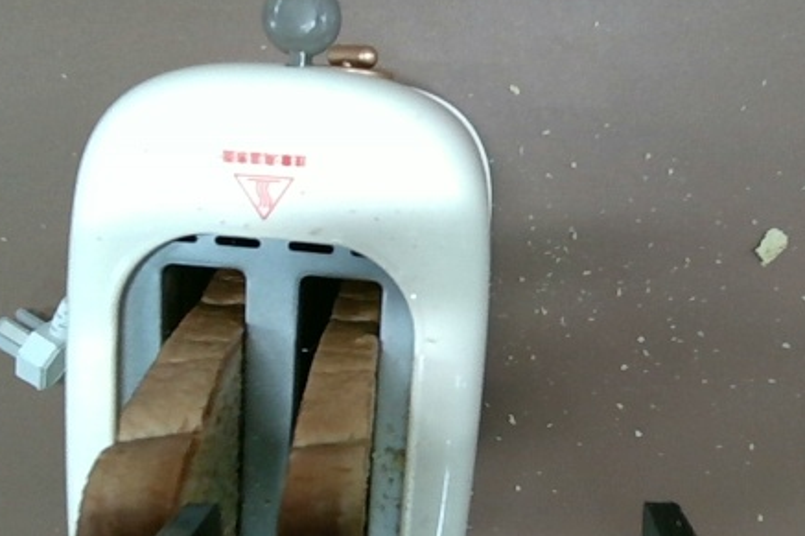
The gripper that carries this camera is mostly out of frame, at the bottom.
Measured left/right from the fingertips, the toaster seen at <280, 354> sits 5.1 cm left.
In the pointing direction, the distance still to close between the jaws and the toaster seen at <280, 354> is 5.8 cm.
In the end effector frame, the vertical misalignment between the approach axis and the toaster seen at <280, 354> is 2.5 cm up.
